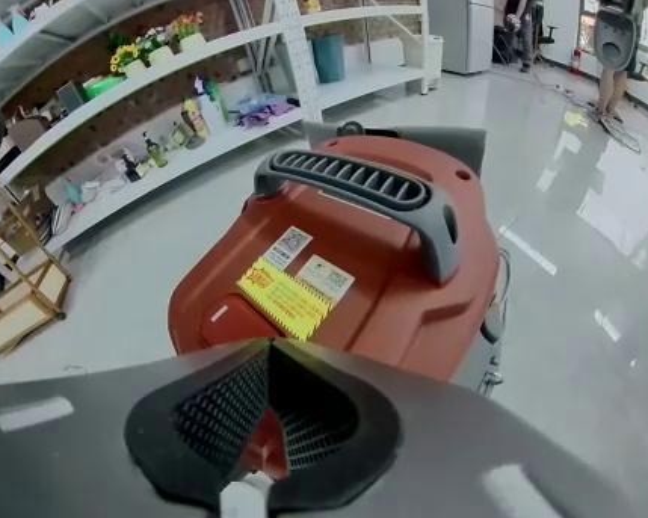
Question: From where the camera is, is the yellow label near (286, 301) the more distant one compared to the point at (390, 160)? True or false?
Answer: False.

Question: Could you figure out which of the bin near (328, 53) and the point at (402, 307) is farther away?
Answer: The bin near (328, 53) is further away.

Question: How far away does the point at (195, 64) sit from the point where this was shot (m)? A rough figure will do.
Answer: Close to 0.95 m.

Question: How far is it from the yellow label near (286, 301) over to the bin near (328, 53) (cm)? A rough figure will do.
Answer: That's roughly 146 cm.

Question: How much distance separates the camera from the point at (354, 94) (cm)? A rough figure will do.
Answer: Estimated at 107 cm.

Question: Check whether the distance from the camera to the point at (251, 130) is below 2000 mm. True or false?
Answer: True.

